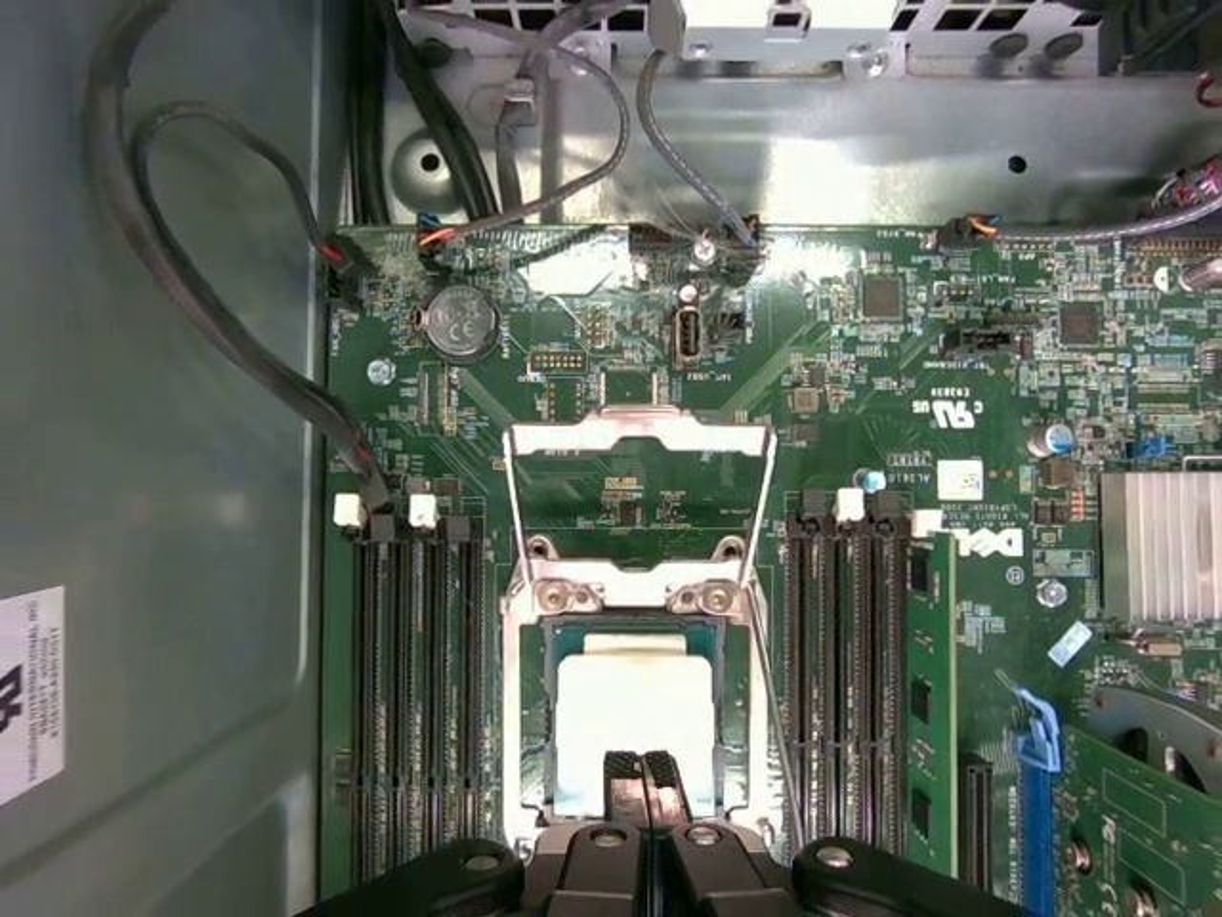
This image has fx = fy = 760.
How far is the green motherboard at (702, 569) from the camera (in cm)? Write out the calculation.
Actual size ~ 22.7 cm
Endpoints: (325, 566), (1123, 573)
Apparent size = sqrt((1123 - 325)**2 + (573 - 566)**2) = 798 px
Depth = focal length * actual size / apparent size = 760 * 22.7 / 798 = 21.6 cm
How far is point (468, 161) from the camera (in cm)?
23.6
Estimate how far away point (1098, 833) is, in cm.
18.5
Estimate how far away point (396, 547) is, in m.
0.214
